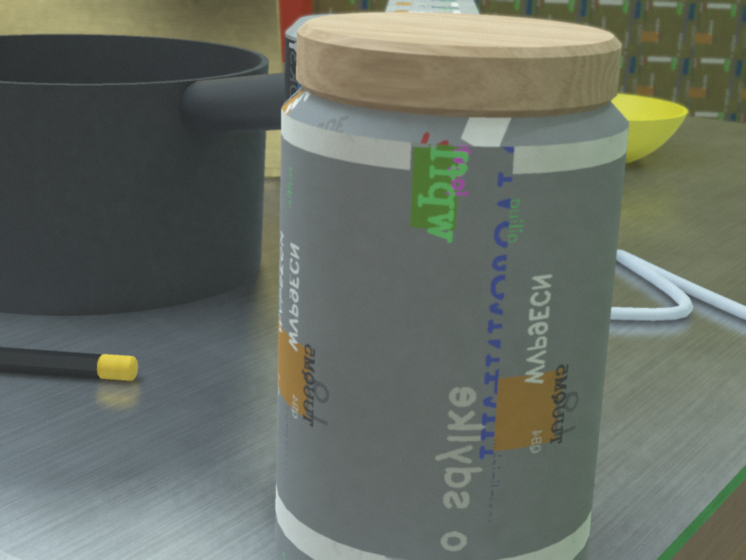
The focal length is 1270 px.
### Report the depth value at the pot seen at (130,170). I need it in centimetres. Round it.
about 51 cm

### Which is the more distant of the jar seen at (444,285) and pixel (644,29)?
pixel (644,29)

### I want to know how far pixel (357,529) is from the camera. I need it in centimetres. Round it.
about 30 cm

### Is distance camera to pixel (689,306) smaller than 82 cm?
yes

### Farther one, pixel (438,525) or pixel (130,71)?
pixel (130,71)

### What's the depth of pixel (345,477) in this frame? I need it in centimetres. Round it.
about 30 cm

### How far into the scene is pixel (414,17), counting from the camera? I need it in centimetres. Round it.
about 32 cm

